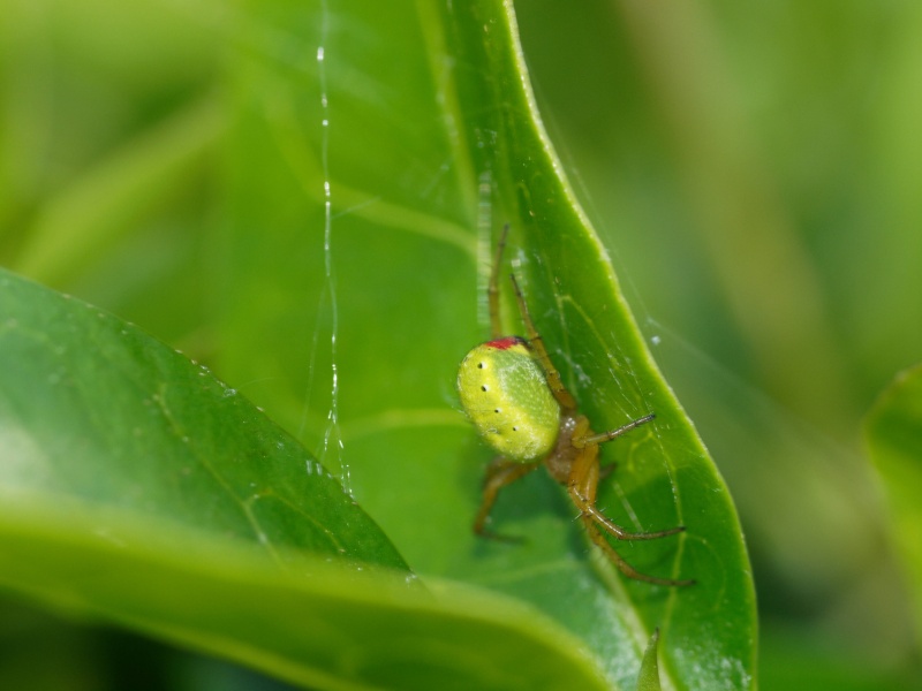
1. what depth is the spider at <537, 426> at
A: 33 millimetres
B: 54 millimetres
B
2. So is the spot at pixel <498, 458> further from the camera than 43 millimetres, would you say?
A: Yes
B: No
A
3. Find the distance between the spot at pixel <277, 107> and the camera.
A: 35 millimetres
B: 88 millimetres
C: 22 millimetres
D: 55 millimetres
D
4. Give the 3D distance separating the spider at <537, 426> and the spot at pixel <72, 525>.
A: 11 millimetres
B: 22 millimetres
B
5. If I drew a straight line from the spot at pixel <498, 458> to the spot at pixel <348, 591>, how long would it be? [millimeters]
19 millimetres
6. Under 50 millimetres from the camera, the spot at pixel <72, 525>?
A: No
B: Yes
B
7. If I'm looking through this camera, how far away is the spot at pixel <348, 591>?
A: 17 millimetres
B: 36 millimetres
B
